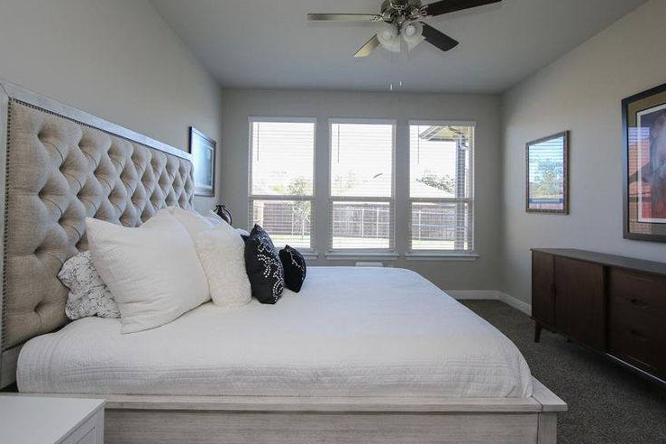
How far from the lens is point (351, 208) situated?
4.61m

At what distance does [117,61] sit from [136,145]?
53 centimetres

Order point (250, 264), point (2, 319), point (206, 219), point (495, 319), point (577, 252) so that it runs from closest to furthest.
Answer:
point (2, 319), point (250, 264), point (206, 219), point (577, 252), point (495, 319)

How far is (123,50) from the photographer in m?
2.15

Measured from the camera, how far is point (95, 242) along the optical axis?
4.53 feet

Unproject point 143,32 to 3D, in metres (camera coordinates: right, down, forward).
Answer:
(-1.37, -1.37, 2.38)

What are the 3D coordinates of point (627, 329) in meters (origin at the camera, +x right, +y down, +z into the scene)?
(1.88, 0.68, 2.25)

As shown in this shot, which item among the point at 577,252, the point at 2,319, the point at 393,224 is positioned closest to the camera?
the point at 2,319

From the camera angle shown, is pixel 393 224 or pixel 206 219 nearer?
pixel 206 219

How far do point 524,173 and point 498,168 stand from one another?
551mm

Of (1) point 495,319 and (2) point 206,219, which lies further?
(1) point 495,319

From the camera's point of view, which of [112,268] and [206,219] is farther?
[206,219]

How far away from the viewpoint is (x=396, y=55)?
3381 mm

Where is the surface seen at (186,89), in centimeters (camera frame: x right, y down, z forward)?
(-141, -127, 319)

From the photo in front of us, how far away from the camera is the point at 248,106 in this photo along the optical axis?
4.44m

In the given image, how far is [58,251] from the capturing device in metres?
1.45

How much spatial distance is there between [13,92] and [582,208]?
407 centimetres

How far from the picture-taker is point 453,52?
3310 millimetres

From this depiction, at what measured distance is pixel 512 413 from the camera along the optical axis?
4.34 ft

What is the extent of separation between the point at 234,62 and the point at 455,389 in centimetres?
357

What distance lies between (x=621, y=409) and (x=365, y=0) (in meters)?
3.16

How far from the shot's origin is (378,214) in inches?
183

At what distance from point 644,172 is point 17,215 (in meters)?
3.75
